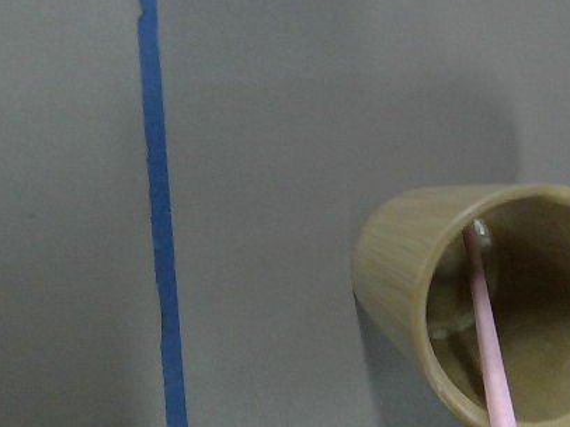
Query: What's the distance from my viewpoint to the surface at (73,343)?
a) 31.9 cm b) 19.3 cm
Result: a
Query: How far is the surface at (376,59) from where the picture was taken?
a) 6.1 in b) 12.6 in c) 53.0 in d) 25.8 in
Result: b
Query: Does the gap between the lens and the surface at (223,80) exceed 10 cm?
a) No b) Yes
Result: b
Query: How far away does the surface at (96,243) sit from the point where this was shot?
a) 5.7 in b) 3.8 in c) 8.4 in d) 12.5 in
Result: d
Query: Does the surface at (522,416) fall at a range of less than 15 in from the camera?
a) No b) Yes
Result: b
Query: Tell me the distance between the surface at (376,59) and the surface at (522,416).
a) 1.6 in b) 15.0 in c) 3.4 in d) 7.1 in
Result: d
